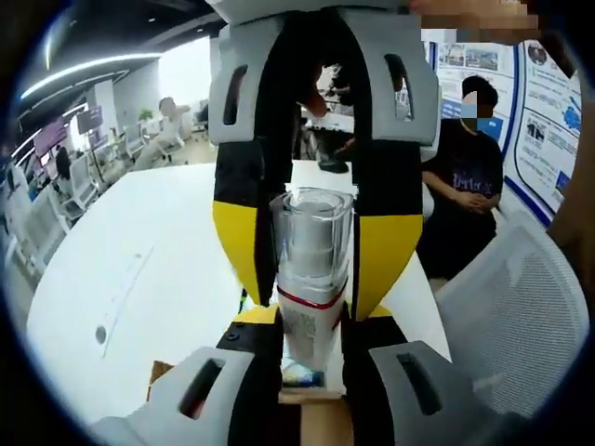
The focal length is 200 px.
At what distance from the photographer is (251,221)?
63 mm

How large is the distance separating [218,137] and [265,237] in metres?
0.041

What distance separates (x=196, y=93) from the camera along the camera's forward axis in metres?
3.599

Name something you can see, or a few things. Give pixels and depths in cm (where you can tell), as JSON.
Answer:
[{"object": "white table", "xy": [120, 279]}, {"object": "seated person", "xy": [469, 177], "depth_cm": 64.1}]

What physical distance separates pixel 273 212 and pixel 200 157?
11.075 feet

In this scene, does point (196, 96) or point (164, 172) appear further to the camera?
point (196, 96)

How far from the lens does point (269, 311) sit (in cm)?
9.2

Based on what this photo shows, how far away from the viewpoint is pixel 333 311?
8.1cm

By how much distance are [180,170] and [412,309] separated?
0.842 m

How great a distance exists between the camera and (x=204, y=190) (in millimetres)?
531

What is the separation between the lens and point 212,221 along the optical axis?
1.373ft

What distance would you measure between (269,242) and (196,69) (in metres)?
5.452

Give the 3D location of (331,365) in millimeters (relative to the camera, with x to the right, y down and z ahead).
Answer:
(33, 193, 199)

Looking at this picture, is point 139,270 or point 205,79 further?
point 205,79

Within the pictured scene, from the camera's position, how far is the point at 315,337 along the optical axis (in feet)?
0.280

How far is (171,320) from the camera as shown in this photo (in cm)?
22.7

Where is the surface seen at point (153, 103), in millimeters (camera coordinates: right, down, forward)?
(-4015, -2966, 3394)
